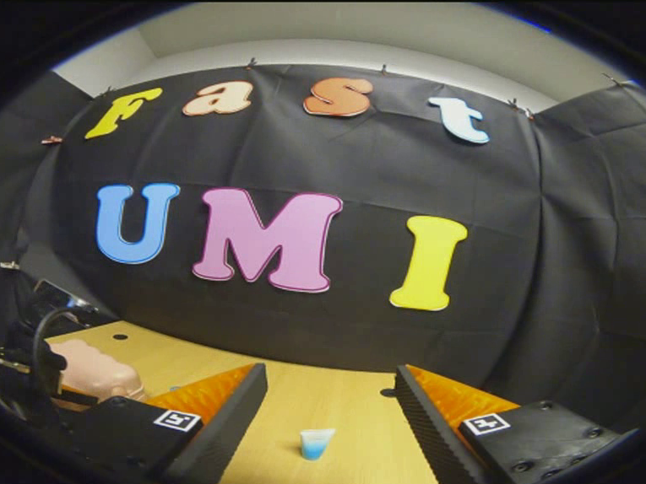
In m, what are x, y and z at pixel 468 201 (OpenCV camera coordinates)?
(0.398, -0.143, 0.617)

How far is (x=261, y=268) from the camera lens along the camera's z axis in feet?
2.084

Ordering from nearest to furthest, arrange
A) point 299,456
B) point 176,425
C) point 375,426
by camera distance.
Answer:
point 176,425
point 299,456
point 375,426

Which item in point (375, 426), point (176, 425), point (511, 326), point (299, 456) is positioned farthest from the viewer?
point (511, 326)

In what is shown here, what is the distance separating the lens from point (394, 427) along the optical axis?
1.295 feet

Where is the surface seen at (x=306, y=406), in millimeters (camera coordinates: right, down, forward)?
(-43, 425, 473)

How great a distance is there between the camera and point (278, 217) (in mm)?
630

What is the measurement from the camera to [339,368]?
642 millimetres

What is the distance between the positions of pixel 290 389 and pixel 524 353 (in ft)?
2.390

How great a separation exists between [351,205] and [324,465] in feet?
2.116

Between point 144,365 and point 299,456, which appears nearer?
point 299,456

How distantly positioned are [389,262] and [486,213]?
1.120ft

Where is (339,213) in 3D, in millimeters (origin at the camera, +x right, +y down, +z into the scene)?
(41, -80, 629)

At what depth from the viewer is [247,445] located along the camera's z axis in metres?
0.293

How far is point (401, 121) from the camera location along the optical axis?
0.627m

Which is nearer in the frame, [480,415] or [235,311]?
[480,415]

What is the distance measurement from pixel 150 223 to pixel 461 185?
907 mm

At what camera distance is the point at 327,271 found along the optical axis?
63.2cm

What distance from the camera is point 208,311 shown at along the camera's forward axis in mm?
654

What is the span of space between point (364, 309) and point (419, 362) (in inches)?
10.39

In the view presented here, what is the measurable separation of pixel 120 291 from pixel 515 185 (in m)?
1.357

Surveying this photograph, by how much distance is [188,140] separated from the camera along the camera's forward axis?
65.2cm
